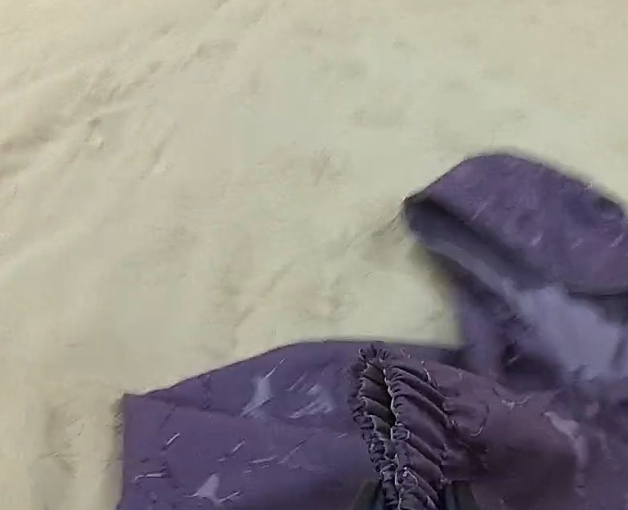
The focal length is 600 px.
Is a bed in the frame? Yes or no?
Yes.
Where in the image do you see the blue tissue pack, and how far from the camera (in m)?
I don't see the blue tissue pack anywhere in the frame.
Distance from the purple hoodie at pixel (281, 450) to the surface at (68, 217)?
0.198 m.
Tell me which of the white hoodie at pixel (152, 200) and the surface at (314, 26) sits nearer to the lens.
There isn't a white hoodie in this view.
